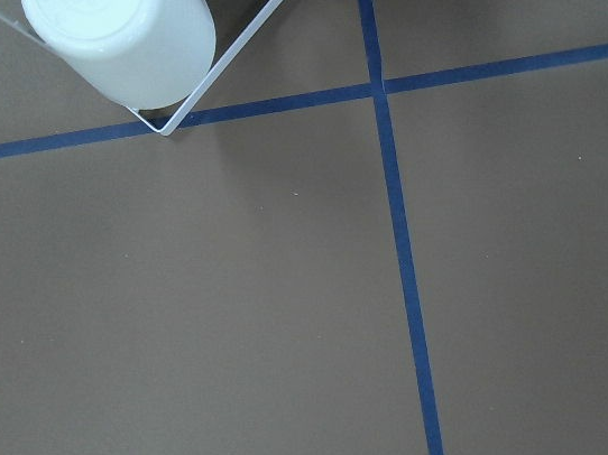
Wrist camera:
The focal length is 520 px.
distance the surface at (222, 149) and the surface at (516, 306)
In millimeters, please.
~227 millimeters

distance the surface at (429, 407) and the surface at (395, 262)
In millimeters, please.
~100 millimeters

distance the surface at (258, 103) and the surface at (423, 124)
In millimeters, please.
~115 millimeters

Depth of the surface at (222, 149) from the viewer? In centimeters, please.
~36.5 centimeters

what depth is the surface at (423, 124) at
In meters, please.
~0.355 meters

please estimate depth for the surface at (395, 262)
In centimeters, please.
~35.6 centimeters

